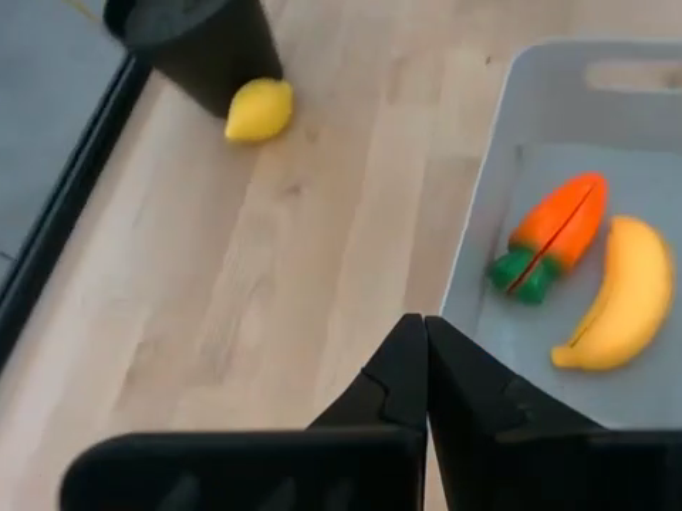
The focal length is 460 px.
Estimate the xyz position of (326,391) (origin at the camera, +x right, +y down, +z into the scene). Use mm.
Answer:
(-9, 83, 281)

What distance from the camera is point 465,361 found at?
78mm

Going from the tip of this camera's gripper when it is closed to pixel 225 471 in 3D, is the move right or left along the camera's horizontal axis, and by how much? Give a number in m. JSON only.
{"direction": "left", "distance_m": 0.030}

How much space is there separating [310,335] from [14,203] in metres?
1.999

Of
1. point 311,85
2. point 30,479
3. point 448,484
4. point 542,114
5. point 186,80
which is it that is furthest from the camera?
point 311,85

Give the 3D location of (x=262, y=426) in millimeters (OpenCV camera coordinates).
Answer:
(-47, 104, 284)

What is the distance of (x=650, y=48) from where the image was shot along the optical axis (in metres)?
0.230

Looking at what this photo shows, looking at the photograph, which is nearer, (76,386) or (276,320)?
(276,320)

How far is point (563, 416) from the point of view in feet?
0.191

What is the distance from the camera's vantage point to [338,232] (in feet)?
1.078

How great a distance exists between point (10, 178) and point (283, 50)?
1.967 m

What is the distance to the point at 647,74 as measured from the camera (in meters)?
0.261

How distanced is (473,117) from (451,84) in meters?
0.040

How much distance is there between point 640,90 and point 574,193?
2.78 inches

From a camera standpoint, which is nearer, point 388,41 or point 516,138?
point 516,138

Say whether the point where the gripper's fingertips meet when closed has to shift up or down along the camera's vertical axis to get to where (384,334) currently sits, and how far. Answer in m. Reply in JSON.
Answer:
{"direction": "down", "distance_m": 0.029}

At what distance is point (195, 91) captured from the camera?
38.7 cm

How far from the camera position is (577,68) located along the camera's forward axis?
0.263 meters

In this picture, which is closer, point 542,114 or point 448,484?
point 448,484

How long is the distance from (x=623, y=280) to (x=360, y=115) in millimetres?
233

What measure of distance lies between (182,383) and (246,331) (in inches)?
2.12

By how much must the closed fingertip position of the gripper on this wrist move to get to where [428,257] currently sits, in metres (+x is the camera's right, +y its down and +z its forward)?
(0.037, -0.019, 0.190)

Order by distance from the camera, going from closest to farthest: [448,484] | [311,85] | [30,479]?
[448,484] → [30,479] → [311,85]

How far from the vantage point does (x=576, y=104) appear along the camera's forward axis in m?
0.284

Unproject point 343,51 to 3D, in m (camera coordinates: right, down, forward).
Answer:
(0.003, -0.181, 0.411)

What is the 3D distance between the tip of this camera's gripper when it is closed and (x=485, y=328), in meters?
0.170

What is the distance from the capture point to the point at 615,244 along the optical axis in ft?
0.781
